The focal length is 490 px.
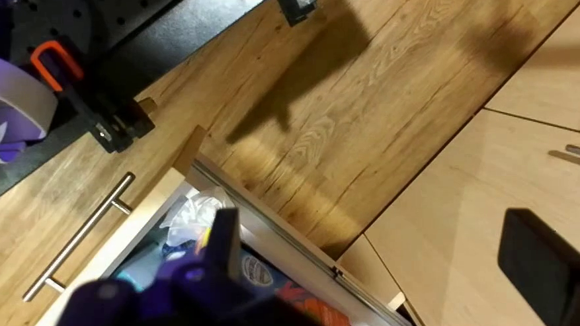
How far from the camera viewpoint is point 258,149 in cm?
128.4

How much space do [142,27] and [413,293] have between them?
0.705 meters

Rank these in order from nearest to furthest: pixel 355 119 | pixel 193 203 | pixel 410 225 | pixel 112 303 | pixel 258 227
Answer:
pixel 112 303, pixel 193 203, pixel 258 227, pixel 410 225, pixel 355 119

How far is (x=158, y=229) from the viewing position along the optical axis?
60.5 centimetres

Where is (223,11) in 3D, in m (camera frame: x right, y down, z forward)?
(-0.061, -0.139, 0.448)

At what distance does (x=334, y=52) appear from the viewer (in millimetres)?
1247

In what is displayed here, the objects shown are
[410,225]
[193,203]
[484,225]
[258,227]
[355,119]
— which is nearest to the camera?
[193,203]

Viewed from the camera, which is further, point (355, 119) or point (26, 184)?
point (355, 119)

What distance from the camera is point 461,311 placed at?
76.5cm

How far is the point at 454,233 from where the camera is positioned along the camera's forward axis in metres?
0.947

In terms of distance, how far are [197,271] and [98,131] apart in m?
0.351

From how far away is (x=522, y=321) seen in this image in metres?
0.654

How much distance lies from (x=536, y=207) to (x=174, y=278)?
814mm

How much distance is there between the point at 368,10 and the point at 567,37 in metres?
0.467

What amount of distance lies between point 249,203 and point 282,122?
534 millimetres

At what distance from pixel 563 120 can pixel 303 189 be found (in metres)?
0.640

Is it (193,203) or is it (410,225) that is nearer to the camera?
(193,203)

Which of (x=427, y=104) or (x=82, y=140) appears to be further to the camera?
(x=427, y=104)

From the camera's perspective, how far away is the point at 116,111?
1.525ft

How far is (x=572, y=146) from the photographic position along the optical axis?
80.8cm

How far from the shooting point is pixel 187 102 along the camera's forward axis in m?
1.228

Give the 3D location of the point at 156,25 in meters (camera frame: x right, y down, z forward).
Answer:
(-0.123, -0.126, 0.445)

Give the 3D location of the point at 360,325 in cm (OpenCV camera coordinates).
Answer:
(10.1, 23.6, 70.4)
